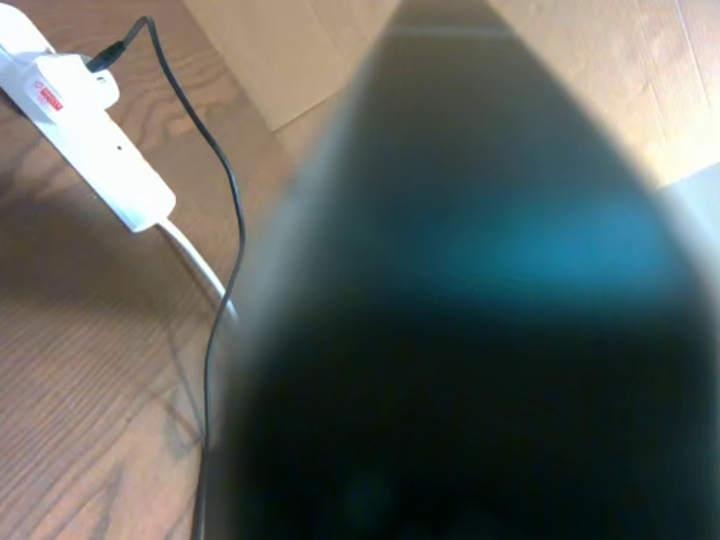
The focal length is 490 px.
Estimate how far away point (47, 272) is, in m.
0.36
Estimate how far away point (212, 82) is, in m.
0.73
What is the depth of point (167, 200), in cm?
48.3
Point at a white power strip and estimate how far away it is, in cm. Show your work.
Location: (64, 96)
Endpoints: (42, 131), (107, 71)
Apparent span = √((107 - 42)² + (131 - 71)²) = 88 px
Real span ≈ 7.3 cm
Depth = focal length · real span / apparent span = 490 · 7.3 / 88 = 40.6 cm
